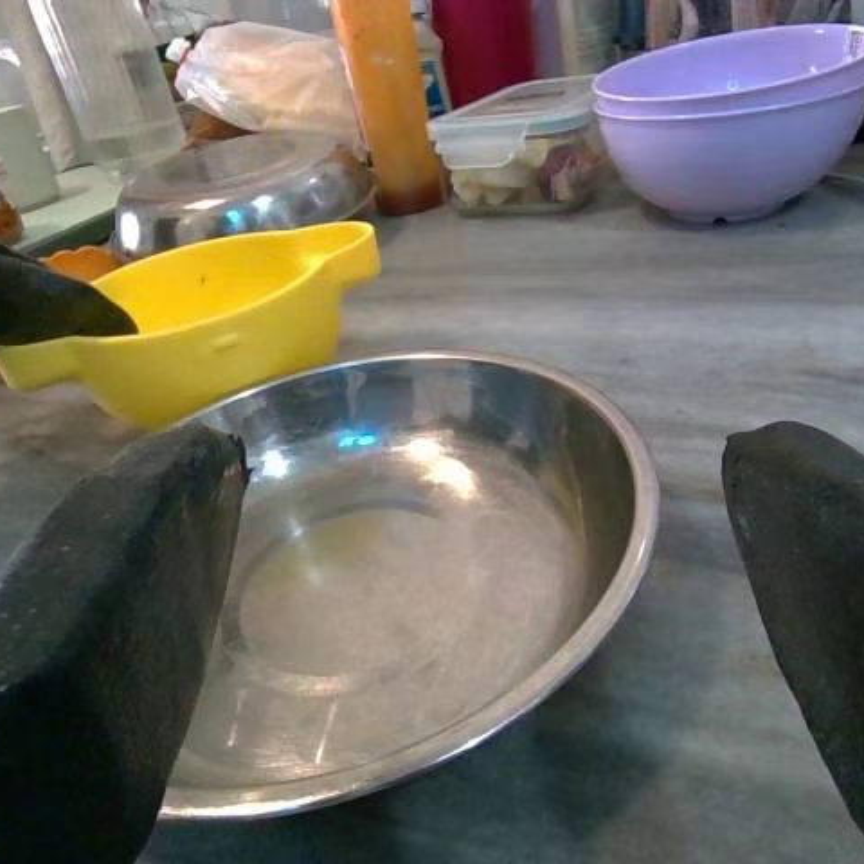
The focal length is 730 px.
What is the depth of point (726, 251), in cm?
35.9
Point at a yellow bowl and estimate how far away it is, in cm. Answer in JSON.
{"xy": [234, 314], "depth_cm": 23.8}
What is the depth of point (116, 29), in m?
0.661
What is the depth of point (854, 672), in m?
0.070
